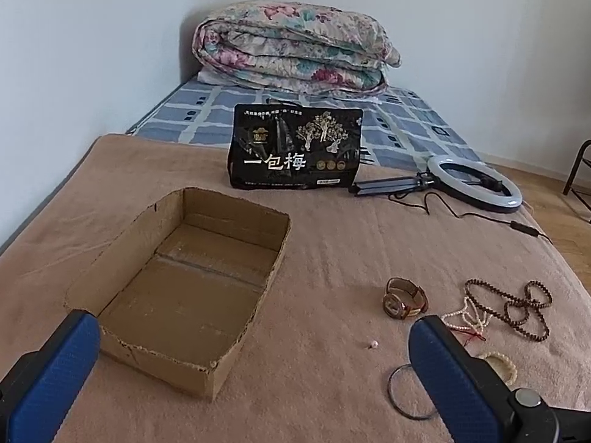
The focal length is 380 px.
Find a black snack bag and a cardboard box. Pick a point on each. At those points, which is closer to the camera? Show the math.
Black snack bag: at (281, 144), depth ~ 64.0 cm
Cardboard box: at (176, 290), depth ~ 43.2 cm
Depths: 43.2 < 64.0
Answer: cardboard box
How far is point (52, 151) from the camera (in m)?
0.58
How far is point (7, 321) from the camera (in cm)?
35.7
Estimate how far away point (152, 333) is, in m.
0.37
